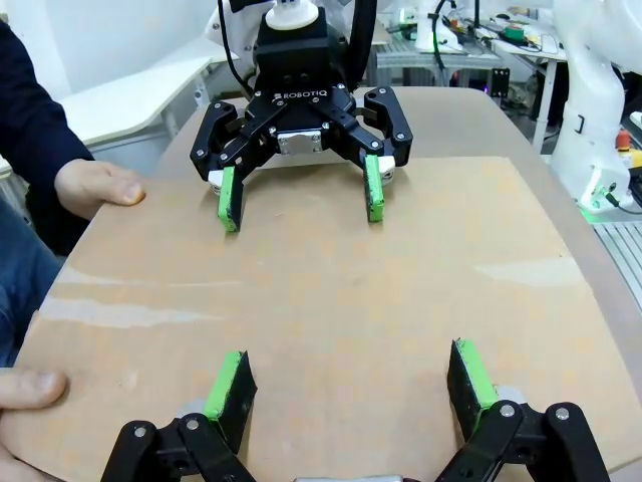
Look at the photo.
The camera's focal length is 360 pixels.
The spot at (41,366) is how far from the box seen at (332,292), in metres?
0.18 meters

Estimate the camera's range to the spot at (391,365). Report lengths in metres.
0.15 meters

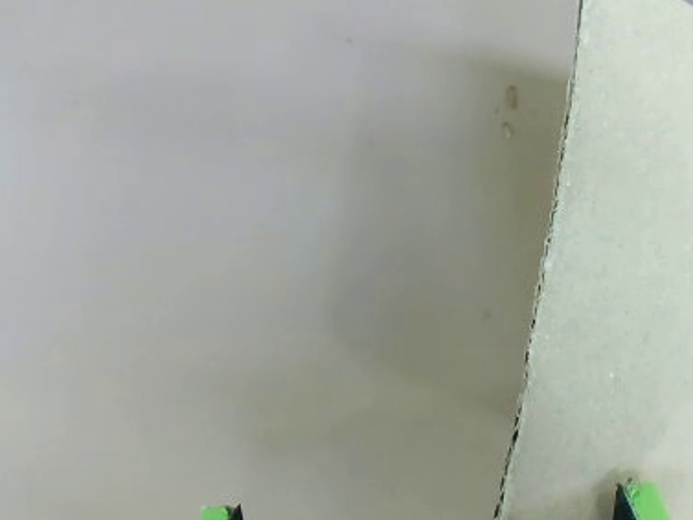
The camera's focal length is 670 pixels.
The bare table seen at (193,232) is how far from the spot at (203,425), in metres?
0.09 meters

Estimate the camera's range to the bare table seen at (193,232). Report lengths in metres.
0.29 meters

